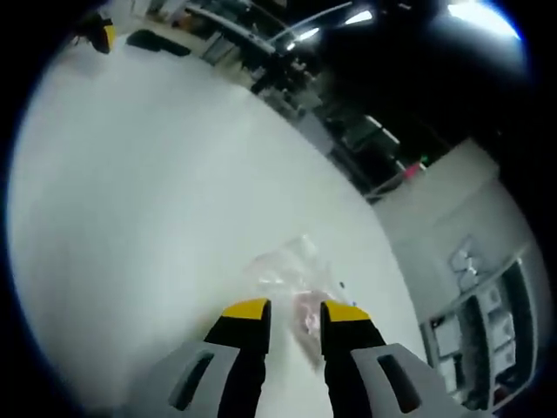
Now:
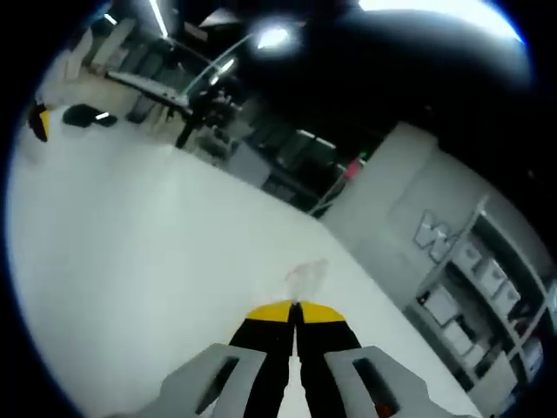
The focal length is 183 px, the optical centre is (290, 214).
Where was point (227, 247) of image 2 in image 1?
[292, 204]
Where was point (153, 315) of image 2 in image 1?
[191, 259]
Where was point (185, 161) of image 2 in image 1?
[258, 108]
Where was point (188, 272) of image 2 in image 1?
[247, 217]
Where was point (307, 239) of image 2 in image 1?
[362, 222]
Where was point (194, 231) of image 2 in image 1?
[261, 176]
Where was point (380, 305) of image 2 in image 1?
[407, 313]
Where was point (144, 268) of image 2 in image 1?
[194, 199]
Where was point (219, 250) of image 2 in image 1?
[284, 204]
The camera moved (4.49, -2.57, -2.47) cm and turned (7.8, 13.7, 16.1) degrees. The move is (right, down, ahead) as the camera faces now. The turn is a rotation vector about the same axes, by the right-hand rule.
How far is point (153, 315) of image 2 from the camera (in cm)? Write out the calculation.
Match in image 1: (191, 259)
Lens distortion: too large to triangulate
Depth by eye ≈ 11.4 cm
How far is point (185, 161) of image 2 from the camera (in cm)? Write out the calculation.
Match in image 1: (258, 108)
Lens distortion: too large to triangulate
Depth by eye ≈ 46.4 cm
